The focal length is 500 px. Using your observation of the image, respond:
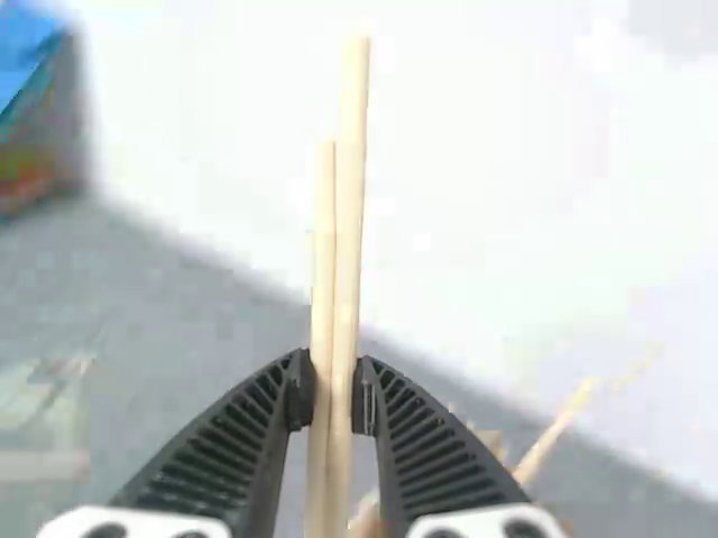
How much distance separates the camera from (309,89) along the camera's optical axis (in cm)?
45.4

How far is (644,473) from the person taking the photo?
0.502 m

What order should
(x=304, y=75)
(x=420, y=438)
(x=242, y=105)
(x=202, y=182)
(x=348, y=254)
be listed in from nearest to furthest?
(x=420, y=438), (x=348, y=254), (x=304, y=75), (x=242, y=105), (x=202, y=182)

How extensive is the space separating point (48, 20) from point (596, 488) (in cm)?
71.8

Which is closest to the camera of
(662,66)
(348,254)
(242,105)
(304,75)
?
(348,254)

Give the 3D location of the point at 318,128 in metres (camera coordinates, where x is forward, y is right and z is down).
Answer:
(0.473, -0.049, -0.132)

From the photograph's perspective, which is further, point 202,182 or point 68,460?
point 202,182

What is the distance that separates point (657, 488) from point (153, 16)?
661mm

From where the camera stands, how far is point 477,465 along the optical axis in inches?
3.41

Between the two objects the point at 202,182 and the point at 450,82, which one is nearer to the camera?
the point at 450,82

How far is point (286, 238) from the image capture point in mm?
564

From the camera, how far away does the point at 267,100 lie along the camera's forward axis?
1.568 ft

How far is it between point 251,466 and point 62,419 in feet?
1.275

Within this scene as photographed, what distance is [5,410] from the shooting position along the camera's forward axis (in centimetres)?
39.1

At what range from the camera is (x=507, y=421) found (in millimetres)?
502

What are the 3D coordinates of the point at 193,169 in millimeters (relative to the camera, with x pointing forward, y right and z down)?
(565, -197, -111)

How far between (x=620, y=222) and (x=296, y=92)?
0.985ft

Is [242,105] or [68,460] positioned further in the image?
[242,105]

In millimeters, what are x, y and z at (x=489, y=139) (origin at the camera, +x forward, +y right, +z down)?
(414, 98, -106)

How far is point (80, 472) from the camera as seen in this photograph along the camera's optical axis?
0.372m

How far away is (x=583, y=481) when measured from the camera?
0.476m

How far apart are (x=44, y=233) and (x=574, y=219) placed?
0.520 meters

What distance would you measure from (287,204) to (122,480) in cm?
29.3
